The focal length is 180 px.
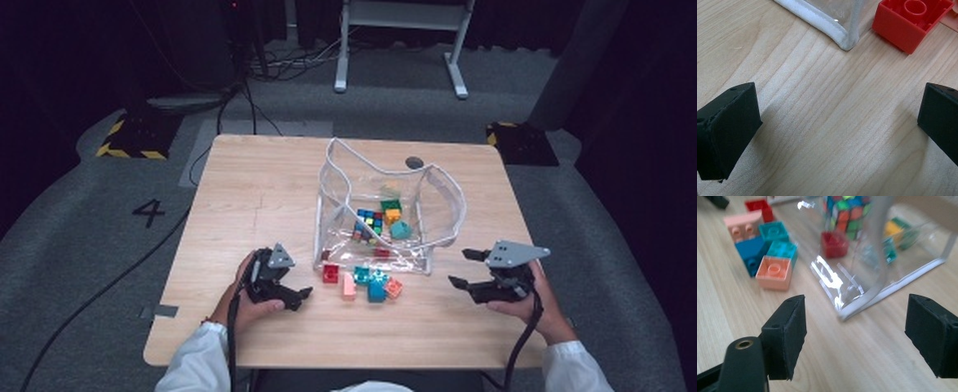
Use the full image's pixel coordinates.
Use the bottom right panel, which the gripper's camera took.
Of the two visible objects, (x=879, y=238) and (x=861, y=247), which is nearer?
(x=879, y=238)

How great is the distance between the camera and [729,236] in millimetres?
260

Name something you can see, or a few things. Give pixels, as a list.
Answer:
- clear bag (864, 297)

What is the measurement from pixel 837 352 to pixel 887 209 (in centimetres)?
14.0

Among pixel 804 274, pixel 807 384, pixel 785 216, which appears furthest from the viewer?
pixel 785 216

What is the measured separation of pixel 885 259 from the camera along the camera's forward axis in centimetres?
13.0

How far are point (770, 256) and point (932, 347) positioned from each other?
196 millimetres

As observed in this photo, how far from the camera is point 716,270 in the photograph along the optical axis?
0.23 metres

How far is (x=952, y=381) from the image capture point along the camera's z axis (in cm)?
16.9

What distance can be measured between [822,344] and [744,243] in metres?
0.14

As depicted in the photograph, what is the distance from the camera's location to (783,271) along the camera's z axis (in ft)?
0.70

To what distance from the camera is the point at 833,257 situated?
0.826ft

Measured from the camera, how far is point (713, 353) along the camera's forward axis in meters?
0.17

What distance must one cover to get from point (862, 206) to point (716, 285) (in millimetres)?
204

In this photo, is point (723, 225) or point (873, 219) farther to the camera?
point (723, 225)

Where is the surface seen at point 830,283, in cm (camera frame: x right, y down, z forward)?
(0.4, -1.3, 22.7)

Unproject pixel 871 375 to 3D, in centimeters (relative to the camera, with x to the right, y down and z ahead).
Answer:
(4.2, 7.9, 16.9)

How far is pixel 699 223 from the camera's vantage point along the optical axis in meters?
0.27
